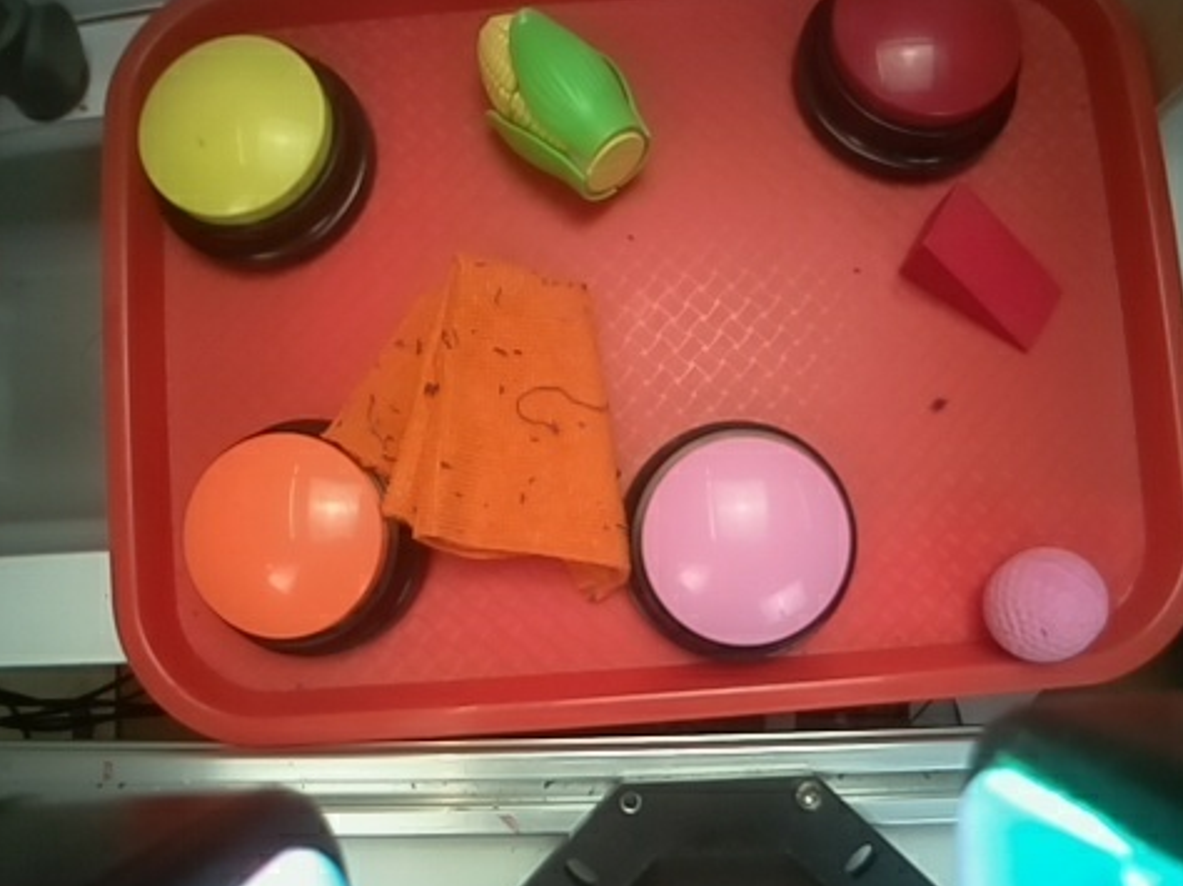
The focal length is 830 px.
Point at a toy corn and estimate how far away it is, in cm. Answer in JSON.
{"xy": [565, 103], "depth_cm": 26.8}
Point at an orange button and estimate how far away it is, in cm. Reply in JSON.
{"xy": [288, 537], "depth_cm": 26.7}
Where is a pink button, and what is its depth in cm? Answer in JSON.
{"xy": [742, 537], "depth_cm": 26.8}
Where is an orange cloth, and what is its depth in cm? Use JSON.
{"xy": [495, 425], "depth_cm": 27.9}
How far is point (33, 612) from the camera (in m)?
0.297
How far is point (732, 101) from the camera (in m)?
0.309
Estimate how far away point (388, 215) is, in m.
0.302
